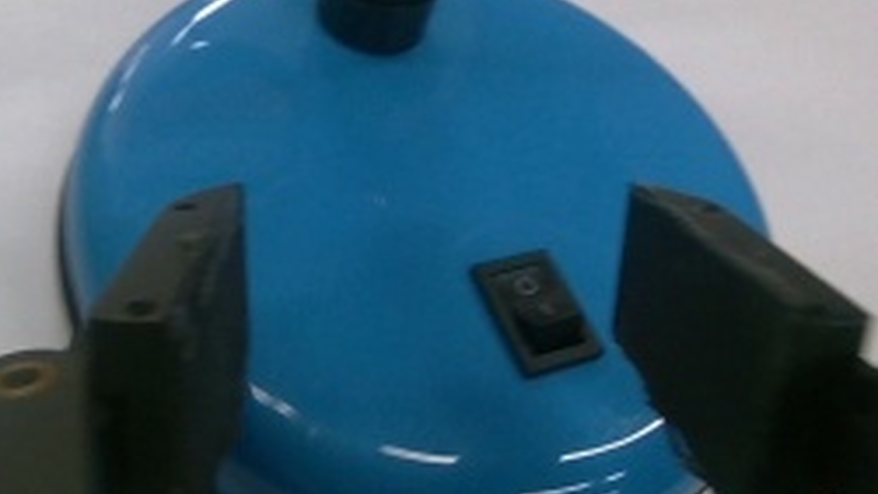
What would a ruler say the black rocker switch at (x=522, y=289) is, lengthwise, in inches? 0.8
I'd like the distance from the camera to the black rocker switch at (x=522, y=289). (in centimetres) 12.7
